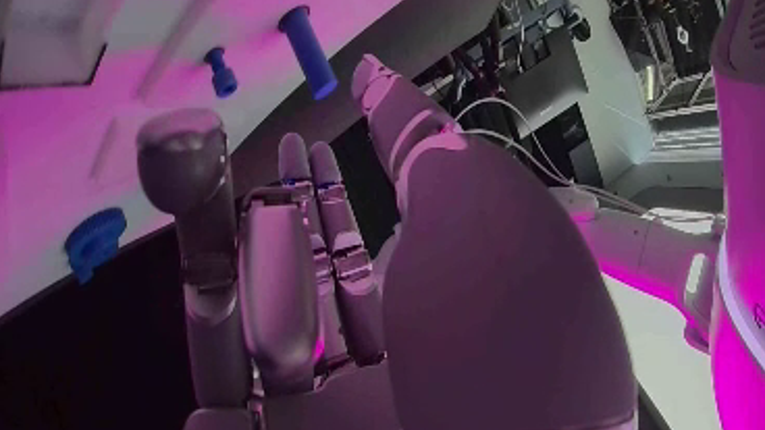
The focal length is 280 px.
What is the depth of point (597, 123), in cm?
255.6
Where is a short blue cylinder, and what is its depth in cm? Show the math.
Pixel: (296, 23)
Endpoints: (291, 11), (325, 96)
Size in the image = √((325 - 291)² + (96 - 11)²) = 92 px
Physical size ≈ 4.7 cm
Depth = focal length × physical size / size in the image = 280 × 4.7 / 92 = 14.3 cm
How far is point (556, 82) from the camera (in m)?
1.28
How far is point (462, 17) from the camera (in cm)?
41.8
